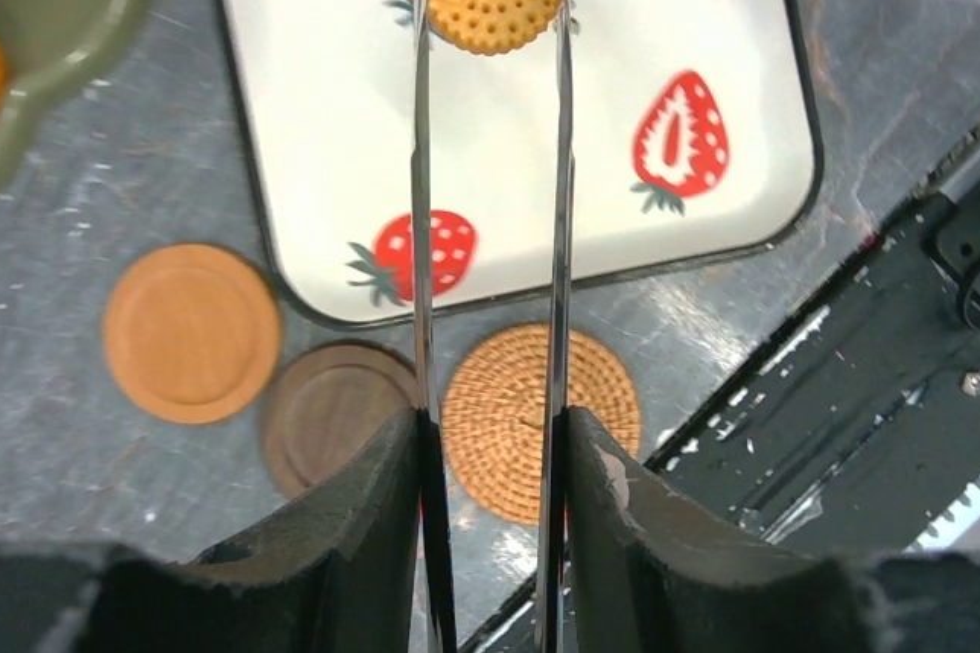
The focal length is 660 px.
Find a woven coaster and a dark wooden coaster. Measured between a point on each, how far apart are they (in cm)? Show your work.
Woven coaster: at (493, 407), depth ~ 32.1 cm
Dark wooden coaster: at (346, 385), depth ~ 32.3 cm
Offset across the image ~ 7.3 cm
Depth offset = 32.3 - 32.1 = 0.2 cm
Straight-line distance = sqrt(offset across the image**2 + depth offset**2) = sqrt(7.3**2 + 0.2**2) = 7.3 cm
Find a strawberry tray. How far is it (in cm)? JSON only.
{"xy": [694, 142], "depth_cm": 31.6}
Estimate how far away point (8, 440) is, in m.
0.335
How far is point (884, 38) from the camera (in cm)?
31.5
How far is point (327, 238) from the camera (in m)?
0.323
